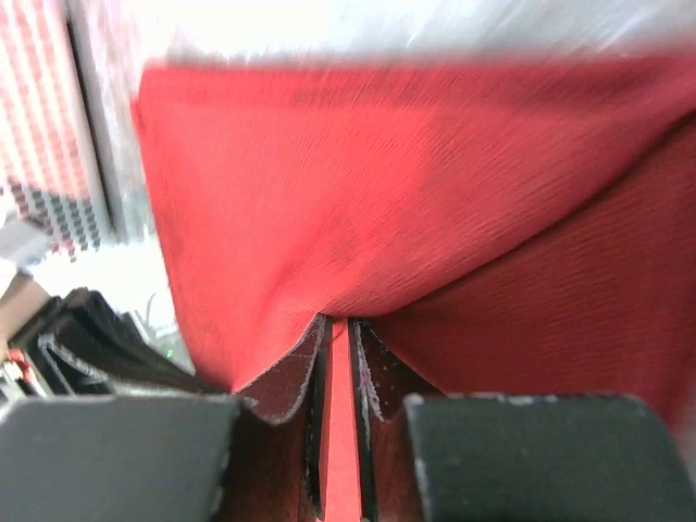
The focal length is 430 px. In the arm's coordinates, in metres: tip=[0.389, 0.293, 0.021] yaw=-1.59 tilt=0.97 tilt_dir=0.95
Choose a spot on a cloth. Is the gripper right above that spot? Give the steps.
Cloth: at (498, 211)
Spot straight below the gripper: (347, 318)
Offset right in the picture ≈ 0.050 m
Offset up in the picture ≈ 0.048 m
Picture right, in the arm's axes = (cos(yaw), sin(yaw)) = (cos(-1.59), sin(-1.59)) = (-0.019, -1.000)
Picture up, in the arm's axes = (-sin(yaw), cos(yaw)) = (1.000, -0.019)
Move = offset right × picture right + offset up × picture up = 0.050 × (-0.019, -1.000) + 0.048 × (1.000, -0.019) = (0.047, -0.051) m
New position = tip + move = (0.389, 0.293) + (0.047, -0.051) = (0.436, 0.242) m
Distance to move = √(0.047² + (-0.051)²) = 0.069 m
Lined up (within 0.02 m)? 0.069 ≥ 0.02, so no
